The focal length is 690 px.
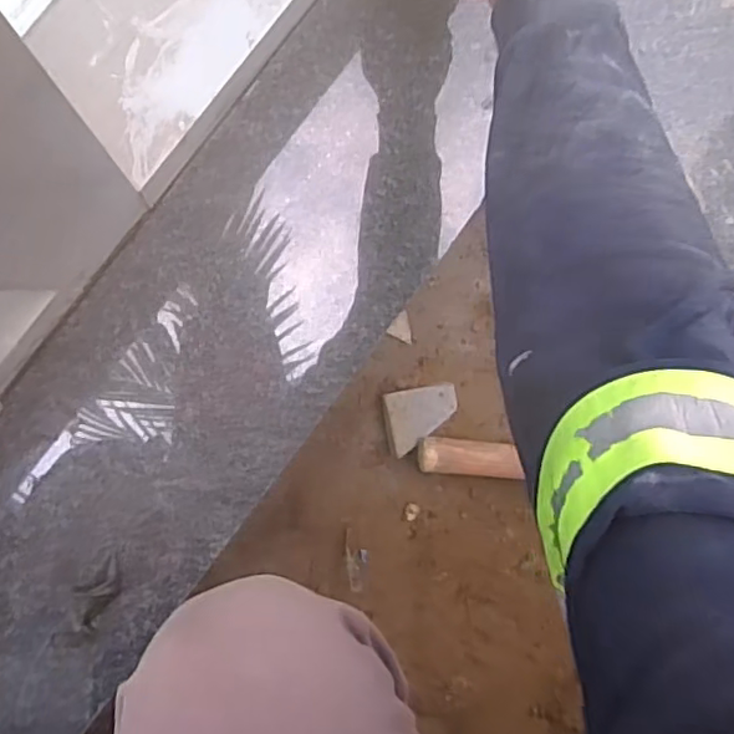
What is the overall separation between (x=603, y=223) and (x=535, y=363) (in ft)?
0.23

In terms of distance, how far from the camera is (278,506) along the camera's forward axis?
63.7cm

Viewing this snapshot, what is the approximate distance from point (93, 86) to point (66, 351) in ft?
0.64

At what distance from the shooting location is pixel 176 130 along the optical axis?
424 mm

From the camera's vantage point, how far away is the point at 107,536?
0.52 meters

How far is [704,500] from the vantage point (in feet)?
0.76

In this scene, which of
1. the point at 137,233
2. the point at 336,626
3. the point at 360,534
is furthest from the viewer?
the point at 360,534

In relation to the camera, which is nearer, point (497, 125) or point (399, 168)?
point (497, 125)

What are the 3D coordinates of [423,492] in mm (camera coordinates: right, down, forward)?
(51, 116, 678)

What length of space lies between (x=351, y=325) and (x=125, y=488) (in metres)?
0.21

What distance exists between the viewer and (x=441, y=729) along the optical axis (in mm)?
661

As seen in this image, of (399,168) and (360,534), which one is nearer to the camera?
(399,168)

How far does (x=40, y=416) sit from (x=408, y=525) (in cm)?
34.8

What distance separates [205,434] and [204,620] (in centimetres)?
22.2

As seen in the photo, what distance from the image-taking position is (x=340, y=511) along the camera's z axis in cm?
65.6

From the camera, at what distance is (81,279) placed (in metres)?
0.45

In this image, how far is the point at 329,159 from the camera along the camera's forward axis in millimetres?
523

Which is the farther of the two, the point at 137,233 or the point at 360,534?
the point at 360,534

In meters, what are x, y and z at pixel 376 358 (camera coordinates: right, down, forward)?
(0.008, -0.009, 0.683)

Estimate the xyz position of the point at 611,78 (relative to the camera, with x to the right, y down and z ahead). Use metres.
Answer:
(0.122, -0.145, 0.347)

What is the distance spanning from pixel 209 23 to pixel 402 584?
0.51m

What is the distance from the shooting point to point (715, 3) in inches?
22.82

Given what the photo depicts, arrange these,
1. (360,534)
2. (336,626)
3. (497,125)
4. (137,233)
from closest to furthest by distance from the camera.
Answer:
(336,626) → (497,125) → (137,233) → (360,534)
